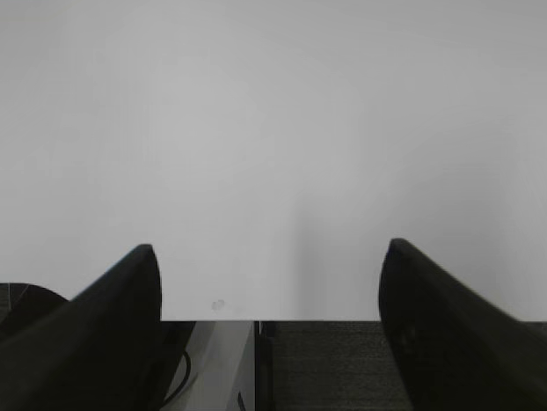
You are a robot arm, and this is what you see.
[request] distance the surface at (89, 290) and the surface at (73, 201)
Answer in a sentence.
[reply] In the real scene, the surface at (89, 290) and the surface at (73, 201) are separated by 7.2 inches, point to point.
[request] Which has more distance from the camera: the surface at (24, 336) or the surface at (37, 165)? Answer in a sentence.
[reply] Seen from the camera, of the surface at (37, 165) and the surface at (24, 336) the further one is the surface at (37, 165).
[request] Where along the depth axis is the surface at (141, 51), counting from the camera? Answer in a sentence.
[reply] The camera is separated from the surface at (141, 51) by 9.7 inches.
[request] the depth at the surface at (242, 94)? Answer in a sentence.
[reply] The distance between the lens and the surface at (242, 94) is 9.7 inches.
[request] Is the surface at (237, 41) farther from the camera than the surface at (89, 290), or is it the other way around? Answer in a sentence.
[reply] Between the surface at (89, 290) and the surface at (237, 41), the one that lies farther from the camera is the surface at (237, 41).
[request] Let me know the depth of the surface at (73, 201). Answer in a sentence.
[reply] The estimated depth of the surface at (73, 201) from the camera is 10.1 inches.
